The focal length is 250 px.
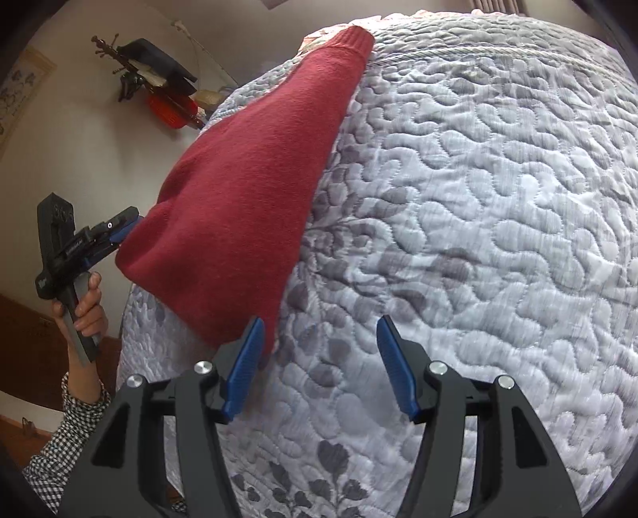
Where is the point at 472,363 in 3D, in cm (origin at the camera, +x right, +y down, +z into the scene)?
(7.9, 5.3, 10.2)

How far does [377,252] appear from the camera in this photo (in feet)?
0.503

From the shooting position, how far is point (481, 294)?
0.112 m

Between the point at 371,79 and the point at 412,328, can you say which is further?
the point at 371,79

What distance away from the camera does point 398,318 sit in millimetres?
134

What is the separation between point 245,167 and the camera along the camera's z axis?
159 millimetres

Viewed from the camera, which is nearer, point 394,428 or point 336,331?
point 394,428

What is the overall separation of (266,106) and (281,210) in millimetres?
105

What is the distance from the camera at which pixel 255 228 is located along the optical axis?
152 millimetres

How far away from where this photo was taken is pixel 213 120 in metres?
0.422

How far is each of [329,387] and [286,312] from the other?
6.3 centimetres

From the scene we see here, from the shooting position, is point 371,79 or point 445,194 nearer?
point 445,194

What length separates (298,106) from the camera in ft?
0.542

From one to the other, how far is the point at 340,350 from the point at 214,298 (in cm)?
8.7

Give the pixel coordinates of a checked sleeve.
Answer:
(67, 434)

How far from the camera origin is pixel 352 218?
17.2 centimetres

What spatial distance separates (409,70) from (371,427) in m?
0.302

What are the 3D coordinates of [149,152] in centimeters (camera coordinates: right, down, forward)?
(-151.3, -96.4, 162.0)
